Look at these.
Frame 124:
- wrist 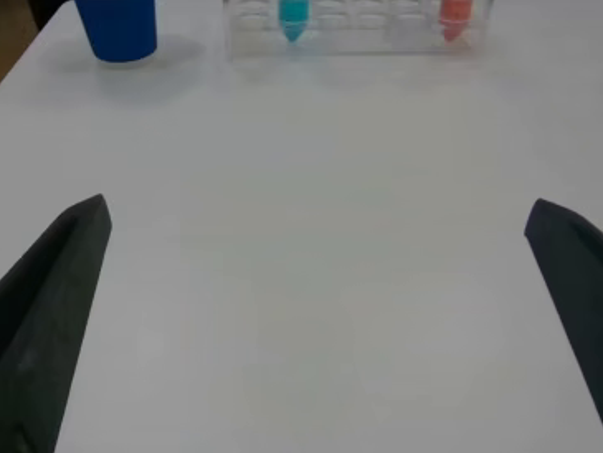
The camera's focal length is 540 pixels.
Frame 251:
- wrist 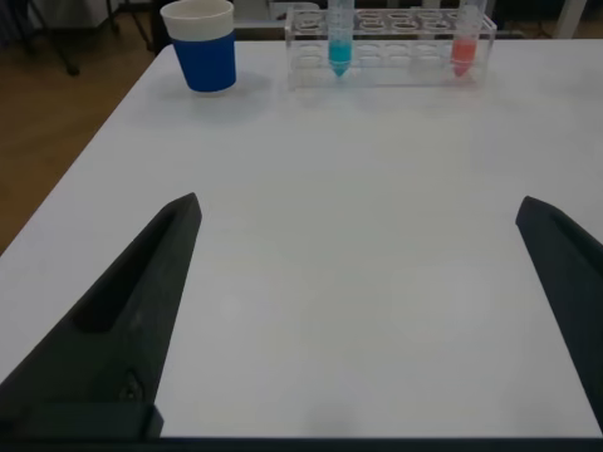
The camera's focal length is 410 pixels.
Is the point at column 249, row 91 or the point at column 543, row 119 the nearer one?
The point at column 543, row 119.
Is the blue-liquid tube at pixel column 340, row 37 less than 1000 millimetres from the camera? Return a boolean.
True
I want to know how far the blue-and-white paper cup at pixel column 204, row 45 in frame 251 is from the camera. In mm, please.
441 millimetres.
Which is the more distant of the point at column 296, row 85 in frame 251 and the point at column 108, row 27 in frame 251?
The point at column 108, row 27 in frame 251.
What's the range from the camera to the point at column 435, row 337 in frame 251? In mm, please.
247 millimetres.
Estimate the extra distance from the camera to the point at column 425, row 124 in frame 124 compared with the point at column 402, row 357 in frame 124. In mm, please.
156 millimetres.
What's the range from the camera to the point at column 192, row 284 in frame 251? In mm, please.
286 millimetres.
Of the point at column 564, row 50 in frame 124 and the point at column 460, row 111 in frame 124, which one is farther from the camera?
The point at column 564, row 50 in frame 124.
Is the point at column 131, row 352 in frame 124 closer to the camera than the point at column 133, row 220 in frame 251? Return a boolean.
True
